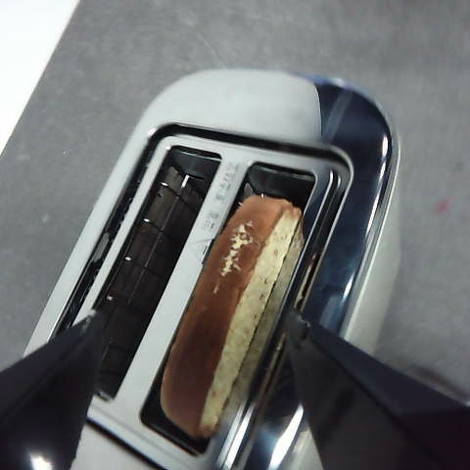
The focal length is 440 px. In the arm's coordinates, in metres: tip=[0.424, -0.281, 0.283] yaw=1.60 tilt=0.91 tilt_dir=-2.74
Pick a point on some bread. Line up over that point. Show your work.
Bread: pixel (243, 264)
Going straight down, the gripper lands at: (342, 409)
Gap right in the picture ≈ 0.007 m, ignoring height (the point only appears left of the landing spot because of the viewpoint)
Gap up in the picture ≈ 0.028 m
Picture right, in the arm's axes = (cos(yaw), sin(yaw)) = (cos(1.60), sin(1.60)) = (-0.029, 1.000)
Picture up, in the arm's axes = (-sin(yaw), cos(yaw)) = (-1.000, -0.029)
Move = gap right * picture right + gap up * picture up = 0.007 * (-0.029, 1.000) + 0.028 * (-1.000, -0.029) = (-0.028, 0.006) m
New position = tip + move = (0.424, -0.281) + (-0.028, 0.006) = (0.396, -0.275) m
Distance to move = sqrt((-0.028)^2 + 0.006^2) = 0.029 m
Lined up before the move (within 0.02 m)? 0.029 >= 0.02, so no
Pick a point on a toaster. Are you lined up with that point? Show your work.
Toaster: pixel (225, 136)
Going straight down, the gripper lands at: (342, 409)
Gap right in the picture ≈ -0.014 m
Gap up in the picture ≈ 0.128 m
Picture right, in the arm's axes = (cos(yaw), sin(yaw)) = (cos(1.60), sin(1.60)) = (-0.029, 1.000)
Picture up, in the arm's axes = (-sin(yaw), cos(yaw)) = (-1.000, -0.029)
Move = gap right * picture right + gap up * picture up = -0.014 * (-0.029, 1.000) + 0.128 * (-1.000, -0.029) = (-0.128, -0.018) m
New position = tip + move = (0.424, -0.281) + (-0.128, -0.018) = (0.296, -0.299) m
Distance to move = sqrt((-0.128)^2 + (-0.018)^2) = 0.129 m
Lined up (within 0.02 m)? 0.129 >= 0.02, so no
